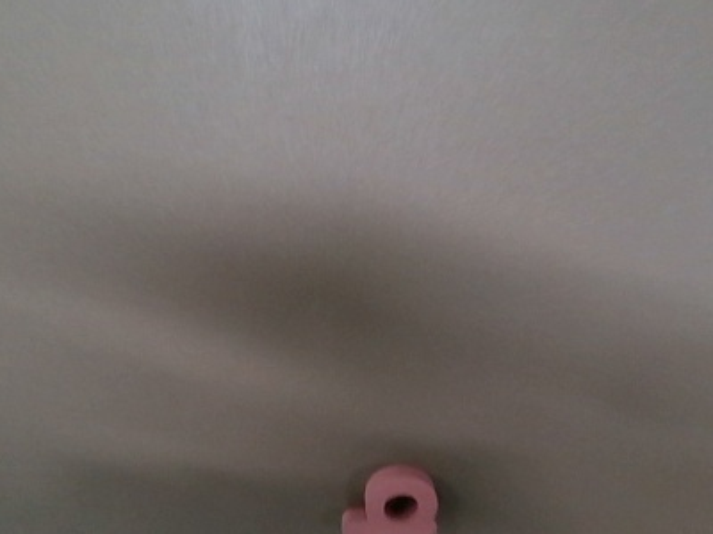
1. The spot at pixel 79,59 is how far from the camera (mm)?
Approximately 202 mm
2. What's the distance from my viewpoint to the spot at pixel 141,218 (mm)?
Approximately 212 mm
3. Say how far the spot at pixel 172,470 is from the spot at pixel 241,383. Use mm.
Approximately 41 mm
4. How far back from the lens is the spot at pixel 264,264 (mm)?
Approximately 217 mm
5. How much distance separates the camera from the spot at pixel 166,422 (mm)?
Approximately 227 mm
6. Could you estimate how far the spot at pixel 172,470 is from the camera (mm)?
Approximately 231 mm
7. Say the depth of the spot at pixel 241,383. Use mm.
Approximately 225 mm
